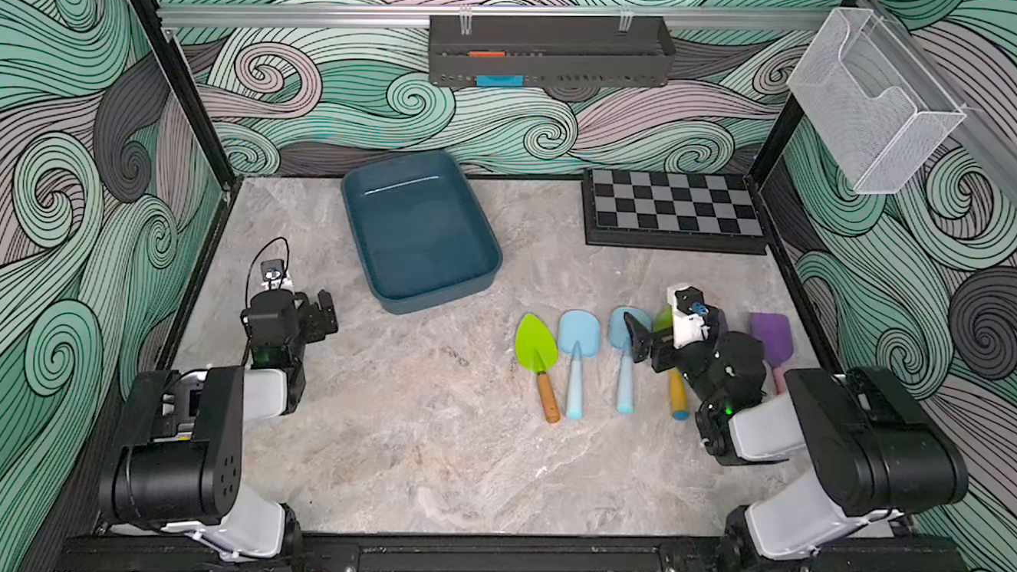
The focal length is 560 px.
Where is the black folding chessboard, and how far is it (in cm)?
(663, 210), 112.5 cm
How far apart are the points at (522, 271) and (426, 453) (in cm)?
38.7
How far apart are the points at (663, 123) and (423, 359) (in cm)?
69.8
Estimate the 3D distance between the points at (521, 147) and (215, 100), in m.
0.646
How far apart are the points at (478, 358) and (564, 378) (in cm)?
14.7
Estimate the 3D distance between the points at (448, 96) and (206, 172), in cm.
54.6
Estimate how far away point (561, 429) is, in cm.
87.9
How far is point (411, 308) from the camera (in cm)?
100.7
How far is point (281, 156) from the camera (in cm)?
124.5
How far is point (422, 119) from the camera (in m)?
1.172
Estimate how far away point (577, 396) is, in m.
0.892
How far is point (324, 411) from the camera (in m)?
0.898
